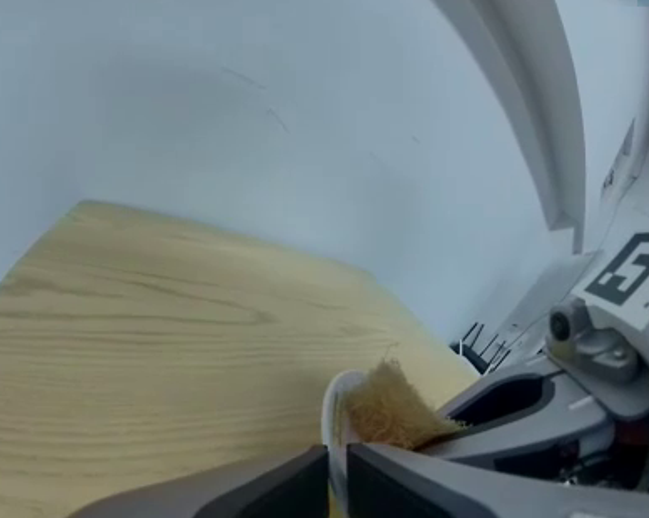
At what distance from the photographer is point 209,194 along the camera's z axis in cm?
39.2

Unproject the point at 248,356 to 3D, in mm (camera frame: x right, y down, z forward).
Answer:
(-63, 78, 190)

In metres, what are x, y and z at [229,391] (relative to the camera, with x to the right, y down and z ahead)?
(-0.067, 0.090, 0.153)

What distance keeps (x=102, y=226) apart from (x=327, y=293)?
0.313 metres

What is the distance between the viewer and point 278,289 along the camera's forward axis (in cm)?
31.1

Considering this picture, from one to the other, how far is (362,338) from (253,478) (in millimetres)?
249

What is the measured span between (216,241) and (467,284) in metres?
0.918

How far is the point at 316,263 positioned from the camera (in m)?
0.464

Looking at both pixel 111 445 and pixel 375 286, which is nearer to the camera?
pixel 111 445

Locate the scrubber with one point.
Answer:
(390, 405)

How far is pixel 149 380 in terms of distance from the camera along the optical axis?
131mm

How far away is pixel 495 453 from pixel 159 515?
125 mm

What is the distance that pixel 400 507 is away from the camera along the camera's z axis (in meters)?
0.051

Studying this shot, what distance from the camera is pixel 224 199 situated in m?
0.407

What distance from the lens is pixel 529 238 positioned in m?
0.998

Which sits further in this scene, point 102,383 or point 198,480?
point 102,383

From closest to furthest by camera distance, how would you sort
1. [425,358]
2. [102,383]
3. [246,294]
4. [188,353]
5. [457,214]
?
[102,383]
[188,353]
[246,294]
[425,358]
[457,214]

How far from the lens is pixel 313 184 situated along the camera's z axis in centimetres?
46.9
